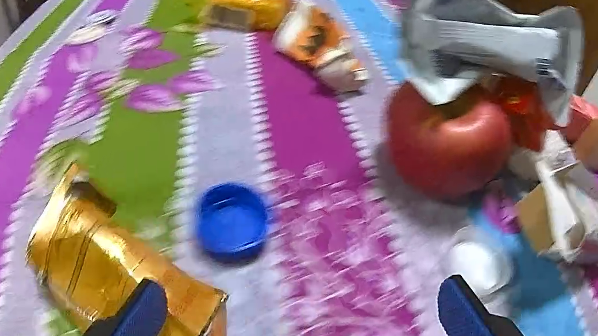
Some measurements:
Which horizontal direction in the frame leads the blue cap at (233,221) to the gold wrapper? left
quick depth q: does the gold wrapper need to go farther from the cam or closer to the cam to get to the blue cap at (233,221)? farther
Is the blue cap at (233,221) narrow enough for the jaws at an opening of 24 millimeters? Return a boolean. False
